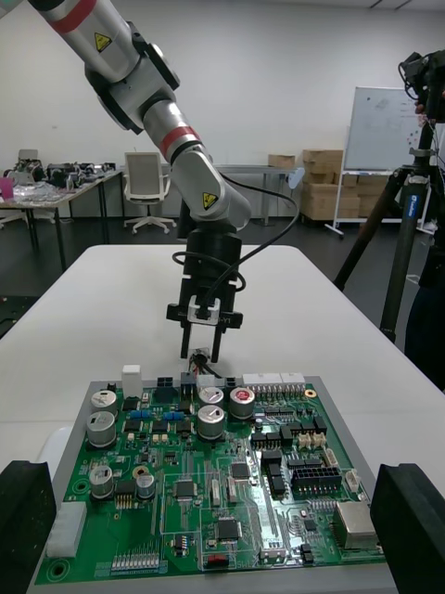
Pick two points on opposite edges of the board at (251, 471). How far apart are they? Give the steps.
True span ≈ 16.9 cm
Edge pixels: (69, 482), (351, 466)
Apparent span = sqrt((351 - 69)^2 + (482 - 466)^2) = 282 px
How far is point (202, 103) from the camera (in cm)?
448.7
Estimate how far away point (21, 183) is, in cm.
295.4
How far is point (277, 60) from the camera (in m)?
4.443
